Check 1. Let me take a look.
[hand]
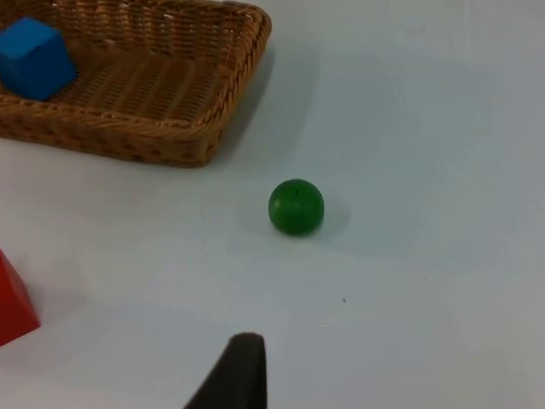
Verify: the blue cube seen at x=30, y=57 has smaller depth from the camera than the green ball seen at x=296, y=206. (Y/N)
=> N
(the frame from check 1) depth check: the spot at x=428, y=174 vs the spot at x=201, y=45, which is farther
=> The spot at x=201, y=45
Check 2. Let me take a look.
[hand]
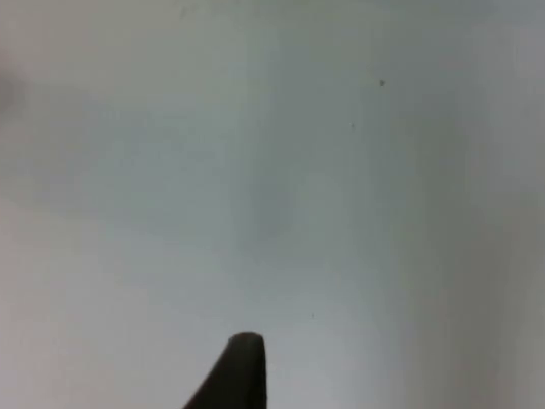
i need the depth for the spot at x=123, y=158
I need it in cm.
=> 33.5 cm
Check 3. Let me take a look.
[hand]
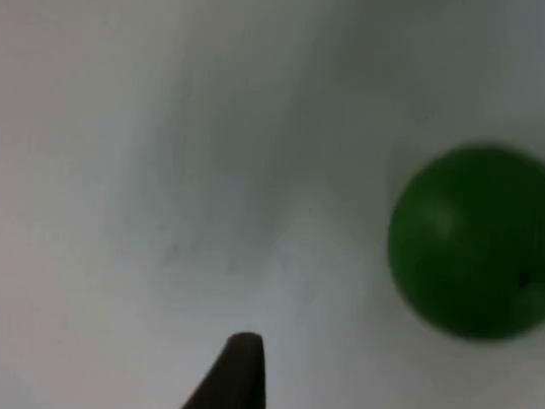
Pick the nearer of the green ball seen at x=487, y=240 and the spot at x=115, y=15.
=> The green ball seen at x=487, y=240
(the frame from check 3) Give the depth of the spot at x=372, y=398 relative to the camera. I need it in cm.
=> 17.1 cm
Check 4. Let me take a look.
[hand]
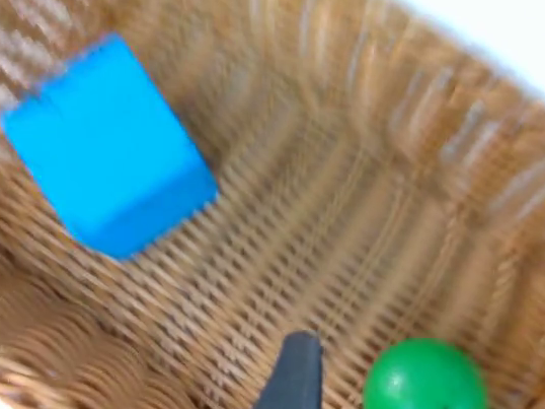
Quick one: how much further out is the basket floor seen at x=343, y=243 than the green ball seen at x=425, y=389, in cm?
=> 4.6 cm
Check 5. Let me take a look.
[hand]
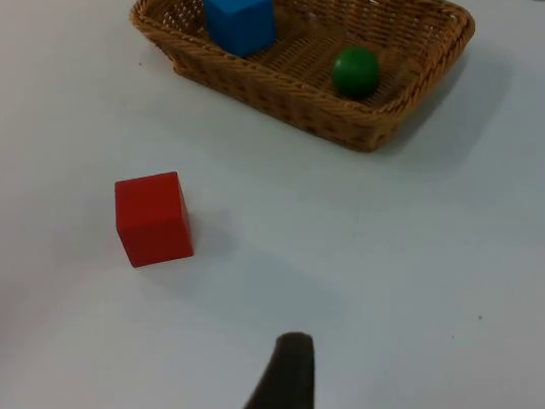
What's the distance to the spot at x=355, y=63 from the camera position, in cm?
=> 54.7 cm
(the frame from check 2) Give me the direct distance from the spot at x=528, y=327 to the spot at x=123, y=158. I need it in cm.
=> 22.5 cm
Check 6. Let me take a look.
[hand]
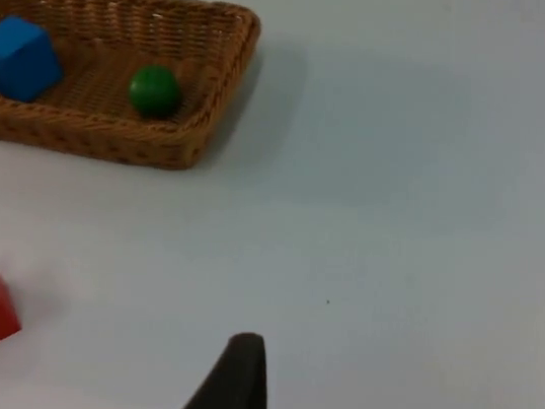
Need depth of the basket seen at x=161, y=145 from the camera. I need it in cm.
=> 49.5 cm
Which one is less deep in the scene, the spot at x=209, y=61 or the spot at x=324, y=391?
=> The spot at x=324, y=391
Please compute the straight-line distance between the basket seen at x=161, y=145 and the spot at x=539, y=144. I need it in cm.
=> 31.9 cm
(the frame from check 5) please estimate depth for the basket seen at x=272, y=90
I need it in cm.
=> 52.7 cm
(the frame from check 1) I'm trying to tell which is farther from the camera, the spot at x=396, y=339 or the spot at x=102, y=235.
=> The spot at x=102, y=235
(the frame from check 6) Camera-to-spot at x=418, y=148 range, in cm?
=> 53.5 cm
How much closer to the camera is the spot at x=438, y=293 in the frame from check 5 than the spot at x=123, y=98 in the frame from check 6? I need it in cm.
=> 14.0 cm
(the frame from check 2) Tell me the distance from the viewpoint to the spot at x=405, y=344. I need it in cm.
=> 30.8 cm
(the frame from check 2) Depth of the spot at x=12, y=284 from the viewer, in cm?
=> 33.4 cm
